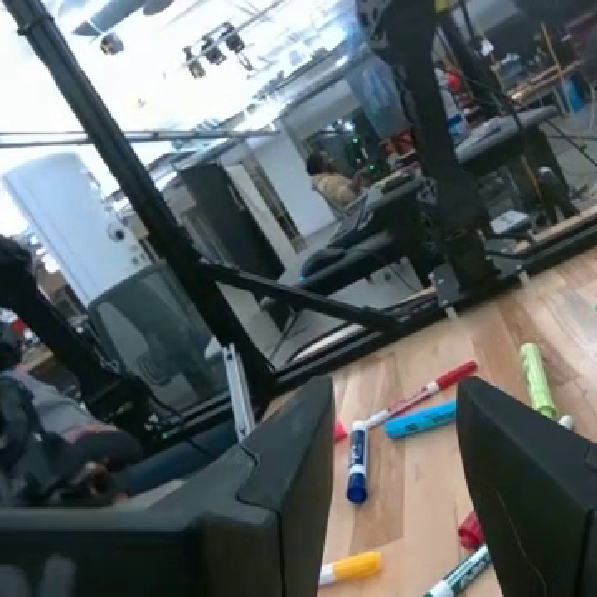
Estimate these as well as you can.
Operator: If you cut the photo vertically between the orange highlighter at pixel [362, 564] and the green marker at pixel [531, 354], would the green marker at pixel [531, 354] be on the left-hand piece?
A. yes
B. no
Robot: B
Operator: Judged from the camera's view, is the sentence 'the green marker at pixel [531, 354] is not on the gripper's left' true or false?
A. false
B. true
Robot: B
